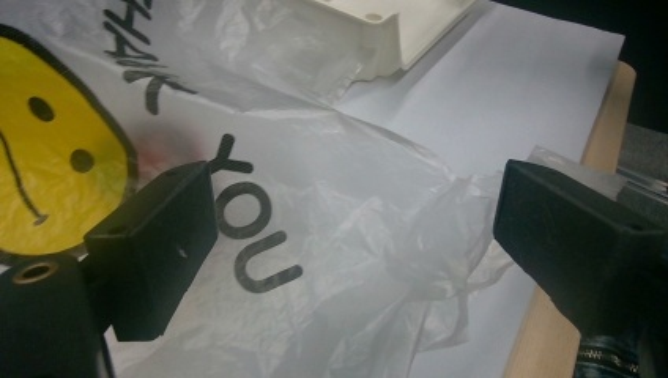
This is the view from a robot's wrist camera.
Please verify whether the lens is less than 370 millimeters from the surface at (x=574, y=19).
Nope
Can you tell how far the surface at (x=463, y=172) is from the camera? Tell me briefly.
304 millimeters.
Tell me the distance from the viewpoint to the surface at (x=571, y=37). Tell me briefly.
Somewhere near 467 millimeters.
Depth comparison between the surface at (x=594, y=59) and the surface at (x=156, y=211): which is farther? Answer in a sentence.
The surface at (x=594, y=59) sits farther back.
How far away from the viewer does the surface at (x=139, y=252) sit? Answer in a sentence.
The surface at (x=139, y=252) sits about 64 millimeters away.
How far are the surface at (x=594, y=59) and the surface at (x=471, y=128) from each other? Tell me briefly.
Around 240 millimeters.
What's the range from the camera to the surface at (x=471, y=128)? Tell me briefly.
Close to 343 millimeters.
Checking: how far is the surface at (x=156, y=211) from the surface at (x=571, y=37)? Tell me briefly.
Close to 579 millimeters.
